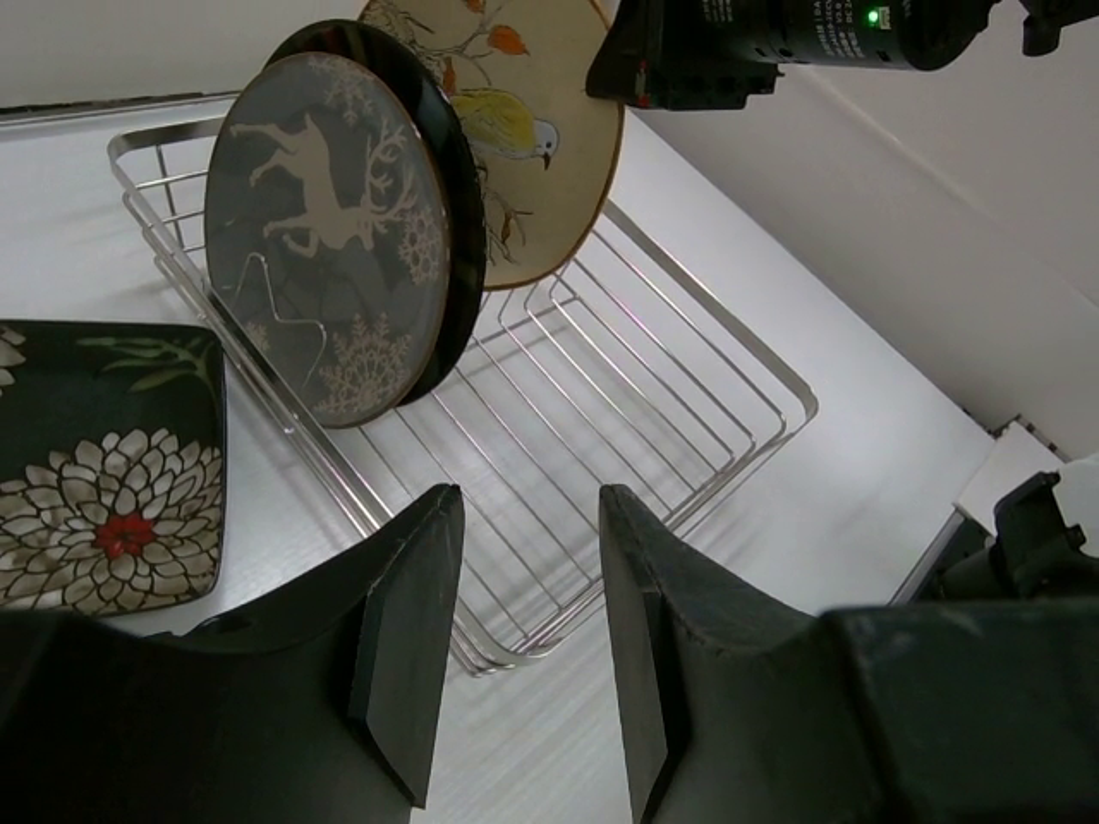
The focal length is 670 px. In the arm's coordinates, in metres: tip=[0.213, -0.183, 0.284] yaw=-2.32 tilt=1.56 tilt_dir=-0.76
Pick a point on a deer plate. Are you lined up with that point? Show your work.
Deer plate: pixel (327, 241)
Where the gripper would land if it went straight down: (384, 758)
Gap right in the picture ≈ -0.084 m
Gap up in the picture ≈ 0.251 m
Picture right, in the arm's axes = (cos(yaw), sin(yaw)) = (cos(-2.32), sin(-2.32)) = (-0.681, -0.732)
Picture up, in the arm's axes = (-sin(yaw), cos(yaw)) = (0.732, -0.681)
Move = gap right · picture right + gap up · picture up = -0.084 · (-0.681, -0.732) + 0.251 · (0.732, -0.681) = (0.241, -0.109) m
New position = tip + move = (0.213, -0.183) + (0.241, -0.109) = (0.454, -0.292) m
Length of the move = √(0.241² + (-0.109)²) = 0.265 m
Lined up (within 0.02 m)? 0.265 ≥ 0.02, so no
